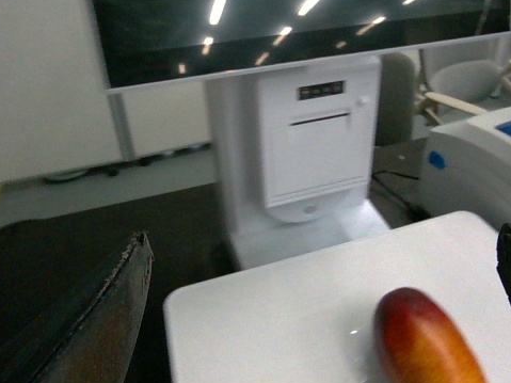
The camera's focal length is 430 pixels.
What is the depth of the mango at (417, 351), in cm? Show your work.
Real size ≈ 6.4 cm
Endpoints: (384, 371), (459, 328)
Apparent size = √((459 - 384)² + (371 - 328)²) = 86 px
Depth = focal length × real size / apparent size = 430 × 6.4 / 86 = 32.0 cm
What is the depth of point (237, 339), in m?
0.370
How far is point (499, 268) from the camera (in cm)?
10.1
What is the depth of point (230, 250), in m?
0.539
